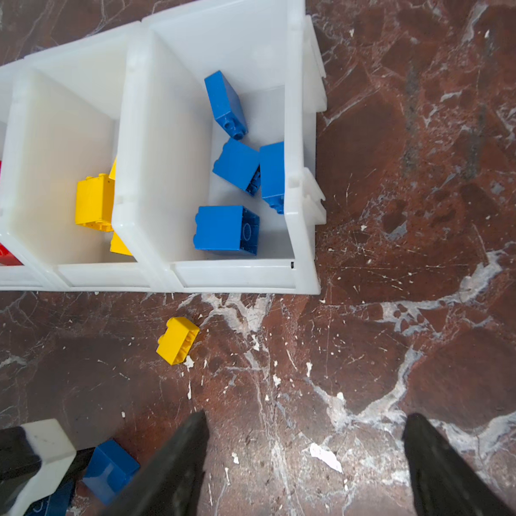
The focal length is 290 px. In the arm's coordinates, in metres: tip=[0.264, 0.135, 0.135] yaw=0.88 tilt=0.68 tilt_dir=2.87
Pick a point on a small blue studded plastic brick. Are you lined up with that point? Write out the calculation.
Small blue studded plastic brick: pixel (236, 165)
Spot straight below the gripper: (353, 358)
Offset right in the picture ~ -0.088 m
Offset up in the picture ~ 0.144 m
Picture right, in the arm's axes = (cos(yaw), sin(yaw)) = (cos(0.88), sin(0.88)) = (0.637, 0.771)
Picture up, in the arm's axes = (-sin(yaw), cos(yaw)) = (-0.771, 0.637)
Move = offset right * picture right + offset up * picture up = -0.088 * (0.637, 0.771) + 0.144 * (-0.771, 0.637) = (-0.167, 0.024) m
Target = tip + move = (0.264, 0.135) + (-0.167, 0.024) = (0.097, 0.159) m
Distance to move = sqrt((-0.167)**2 + 0.024**2) = 0.169 m
Lined up (within 0.02 m)? 0.169 >= 0.02, so no
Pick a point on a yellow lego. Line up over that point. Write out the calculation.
Yellow lego: pixel (176, 341)
Spot straight below the gripper: (353, 358)
Offset right in the picture ~ -0.144 m
Offset up in the picture ~ 0.009 m
Picture right, in the arm's axes = (cos(yaw), sin(yaw)) = (cos(0.88), sin(0.88)) = (0.637, 0.771)
Picture up, in the arm's axes = (-sin(yaw), cos(yaw)) = (-0.771, 0.637)
Move = offset right * picture right + offset up * picture up = -0.144 * (0.637, 0.771) + 0.009 * (-0.771, 0.637) = (-0.099, -0.105) m
Target = tip + move = (0.264, 0.135) + (-0.099, -0.105) = (0.165, 0.030) m
Distance to move = sqrt((-0.099)**2 + (-0.105)**2) = 0.144 m
Lined up before the move (within 0.02 m)? 0.144 >= 0.02, so no
